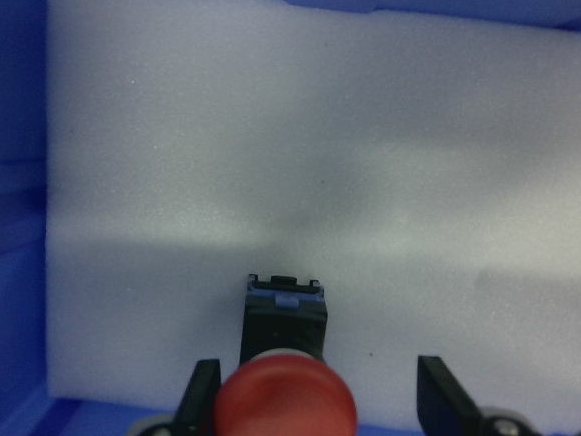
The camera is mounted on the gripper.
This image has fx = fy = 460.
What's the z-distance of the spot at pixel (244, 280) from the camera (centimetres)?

around 19.7cm

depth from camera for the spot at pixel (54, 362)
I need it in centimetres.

around 20.0cm

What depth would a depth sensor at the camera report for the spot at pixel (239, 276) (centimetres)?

around 19.6cm

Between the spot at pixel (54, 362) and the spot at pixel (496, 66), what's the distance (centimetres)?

around 22.2cm

